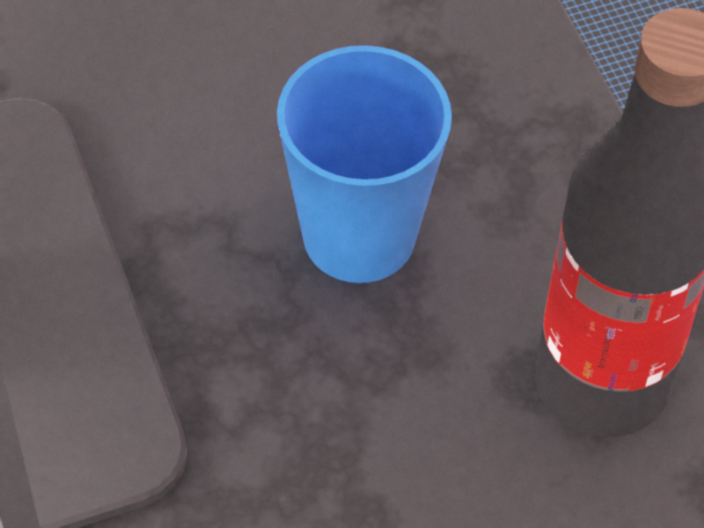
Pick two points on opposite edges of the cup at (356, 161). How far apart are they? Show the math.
Physical size ≈ 6.8 cm
Endpoints: (281, 138), (432, 185)
Size in the image = √((432 − 281)² + (185 − 138)²) = 158 px
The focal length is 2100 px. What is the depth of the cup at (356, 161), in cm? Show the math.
Depth = focal length × physical size ÷ size in the image = 2100 × 6.8 ÷ 158 = 90.4 cm
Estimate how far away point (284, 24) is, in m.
1.02
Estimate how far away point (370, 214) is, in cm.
87.8
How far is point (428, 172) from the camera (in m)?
0.87
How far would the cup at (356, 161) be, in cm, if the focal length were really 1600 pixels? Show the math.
Depth = focal length × physical size ÷ size in the image = 1600 × 6.8 ÷ 158 = 68.9 cm
